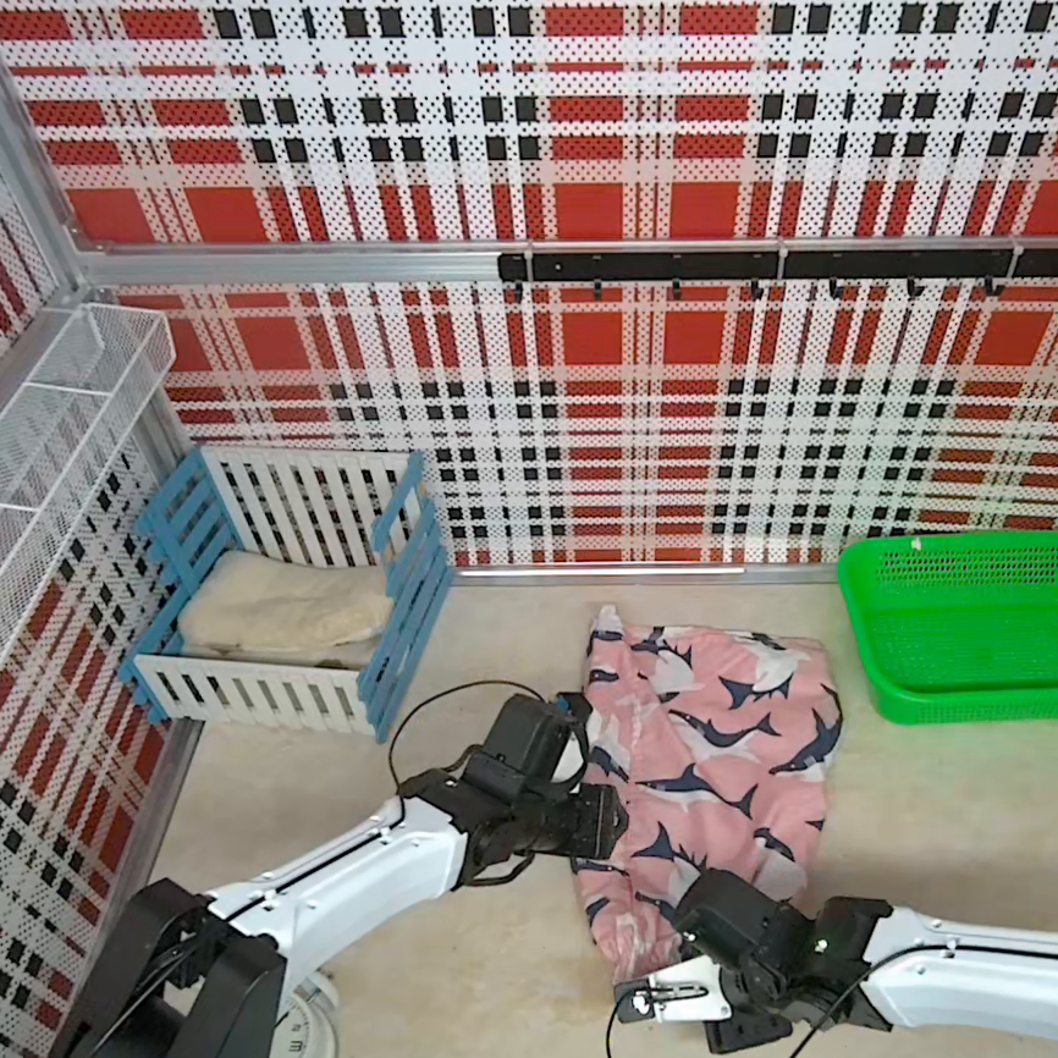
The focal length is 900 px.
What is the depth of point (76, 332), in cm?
88.6
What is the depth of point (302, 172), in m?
0.860
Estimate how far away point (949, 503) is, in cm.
120.6
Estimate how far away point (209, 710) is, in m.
1.063
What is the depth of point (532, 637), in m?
1.155
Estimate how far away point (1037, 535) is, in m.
1.211
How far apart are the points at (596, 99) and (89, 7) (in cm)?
43.4
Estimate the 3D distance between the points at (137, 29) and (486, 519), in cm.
63.1
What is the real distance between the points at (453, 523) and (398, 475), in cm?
15.9
